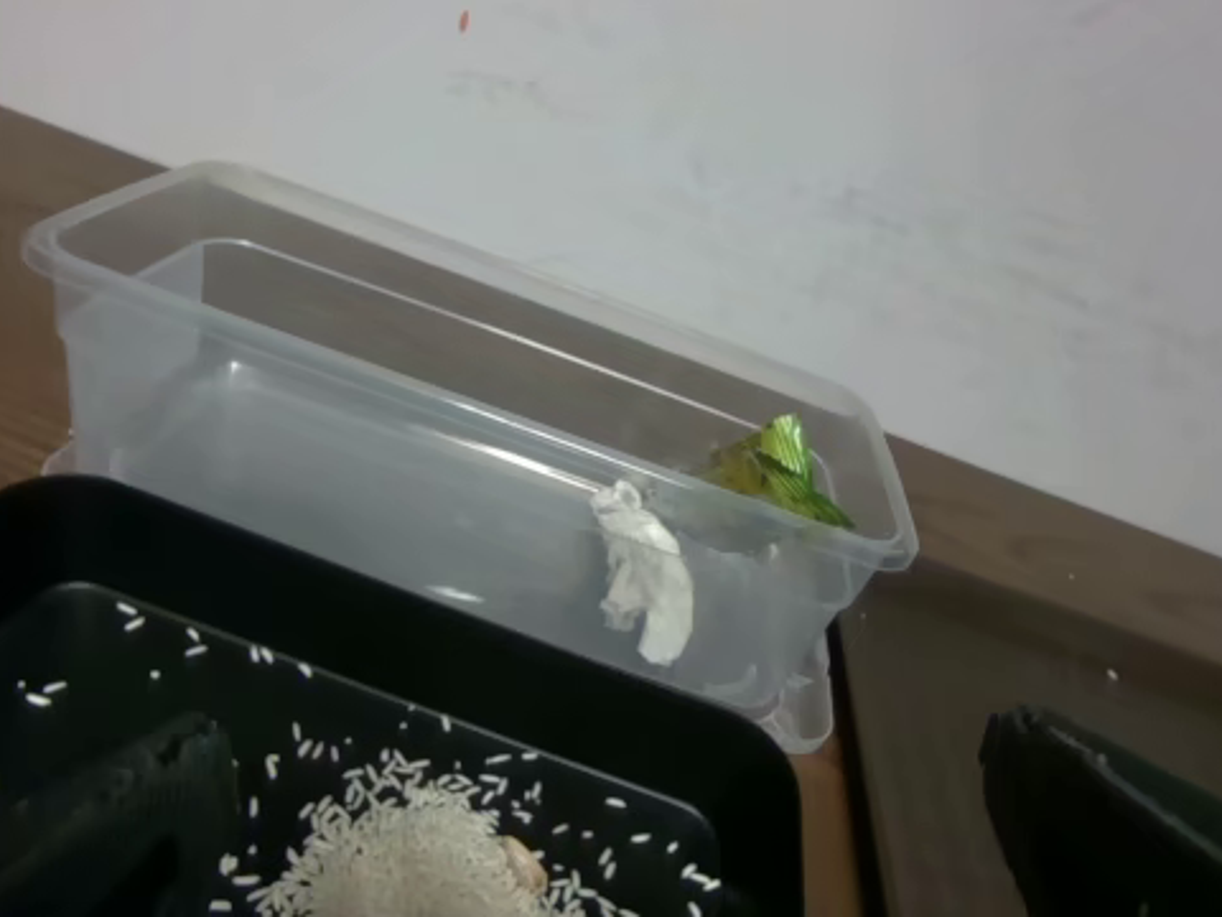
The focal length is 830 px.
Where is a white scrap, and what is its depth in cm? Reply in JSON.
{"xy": [653, 587], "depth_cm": 29.8}
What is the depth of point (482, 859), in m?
0.24
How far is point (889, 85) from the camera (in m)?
0.51
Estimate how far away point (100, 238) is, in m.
0.29
